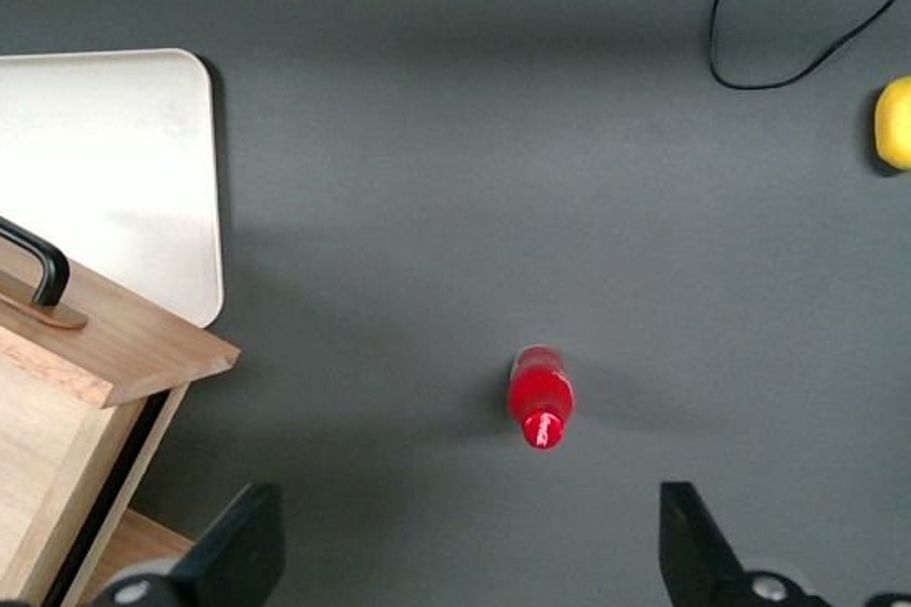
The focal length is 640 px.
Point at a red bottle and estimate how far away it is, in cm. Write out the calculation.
Location: (539, 389)
Opposite edges: (509, 397), (572, 397)
Size in the image = 572 - 509 = 63 px
Physical size ≈ 4.8 cm
Depth = focal length * physical size / size in the image = 640 * 4.8 / 63 = 48.8 cm
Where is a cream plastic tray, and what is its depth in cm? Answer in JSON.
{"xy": [88, 145], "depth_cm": 61.1}
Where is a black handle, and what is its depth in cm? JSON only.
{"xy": [55, 265], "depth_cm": 35.7}
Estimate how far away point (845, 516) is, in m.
0.620
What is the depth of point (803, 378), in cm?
61.1
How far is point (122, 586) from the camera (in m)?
0.102
